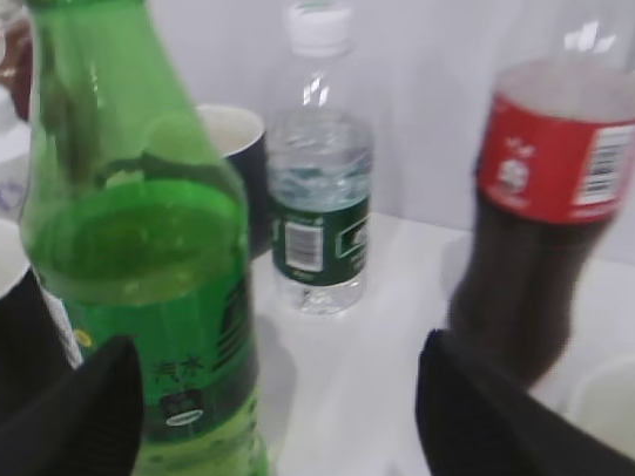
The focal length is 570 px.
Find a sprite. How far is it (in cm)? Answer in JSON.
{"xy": [146, 294], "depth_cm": 14.0}
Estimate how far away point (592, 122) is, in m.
0.207
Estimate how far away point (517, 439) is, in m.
0.081
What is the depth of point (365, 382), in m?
0.300
